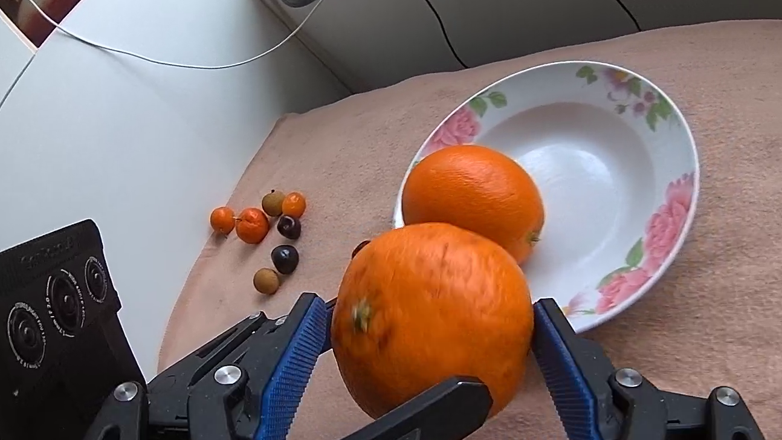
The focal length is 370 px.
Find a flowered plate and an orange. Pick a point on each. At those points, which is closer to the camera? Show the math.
Flowered plate: pixel (606, 147), depth ≈ 19.9 cm
Orange: pixel (468, 186), depth ≈ 16.9 cm
Compare the depths: 16.9 < 19.9
Answer: orange
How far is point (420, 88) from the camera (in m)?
0.366
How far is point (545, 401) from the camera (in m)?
0.151
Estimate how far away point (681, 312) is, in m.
0.136
